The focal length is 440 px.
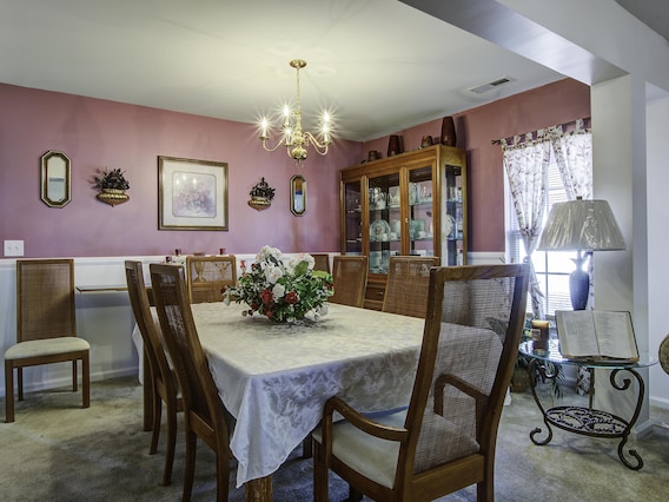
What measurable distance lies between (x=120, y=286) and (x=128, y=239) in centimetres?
51

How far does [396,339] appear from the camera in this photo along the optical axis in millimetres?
1802

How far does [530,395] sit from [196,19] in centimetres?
336

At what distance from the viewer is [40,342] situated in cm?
308

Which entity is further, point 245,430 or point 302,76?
point 302,76

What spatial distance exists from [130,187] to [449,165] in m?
2.88

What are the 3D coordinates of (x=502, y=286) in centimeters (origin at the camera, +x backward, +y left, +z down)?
(-125, -47, 10)

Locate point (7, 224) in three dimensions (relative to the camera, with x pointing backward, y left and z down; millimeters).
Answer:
(-3379, 2548, -207)

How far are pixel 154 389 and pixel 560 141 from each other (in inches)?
129

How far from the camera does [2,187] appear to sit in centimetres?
336

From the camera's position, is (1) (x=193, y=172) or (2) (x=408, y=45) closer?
(2) (x=408, y=45)

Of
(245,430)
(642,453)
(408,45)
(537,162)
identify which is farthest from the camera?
(537,162)

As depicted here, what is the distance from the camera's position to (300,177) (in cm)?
495

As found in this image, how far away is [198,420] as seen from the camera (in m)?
1.70

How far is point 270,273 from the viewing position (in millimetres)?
2080

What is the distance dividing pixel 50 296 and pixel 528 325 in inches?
147

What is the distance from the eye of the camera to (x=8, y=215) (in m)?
3.38

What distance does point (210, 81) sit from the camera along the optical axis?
135 inches

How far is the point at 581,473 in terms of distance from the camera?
2.16 m

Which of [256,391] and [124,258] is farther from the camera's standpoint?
[124,258]

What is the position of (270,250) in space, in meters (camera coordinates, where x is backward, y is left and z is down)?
(-2.25, 0.33, 0.00)

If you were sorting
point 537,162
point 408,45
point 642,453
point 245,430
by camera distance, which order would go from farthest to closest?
point 537,162
point 408,45
point 642,453
point 245,430

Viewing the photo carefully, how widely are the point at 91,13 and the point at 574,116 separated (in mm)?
3319
